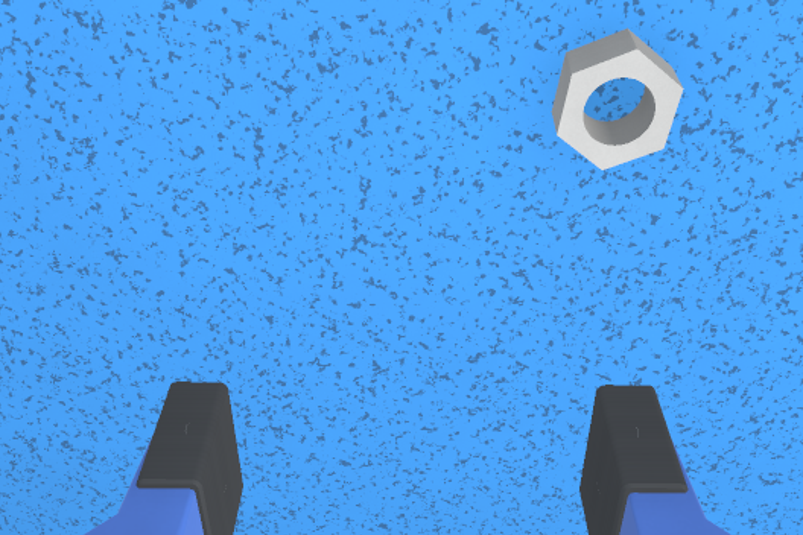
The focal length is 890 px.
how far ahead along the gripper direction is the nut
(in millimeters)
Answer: 192 mm
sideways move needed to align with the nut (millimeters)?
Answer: right by 77 mm
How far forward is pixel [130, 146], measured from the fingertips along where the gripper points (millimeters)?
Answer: 207 mm
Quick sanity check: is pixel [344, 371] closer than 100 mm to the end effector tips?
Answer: nope
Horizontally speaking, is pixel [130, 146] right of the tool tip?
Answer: nope
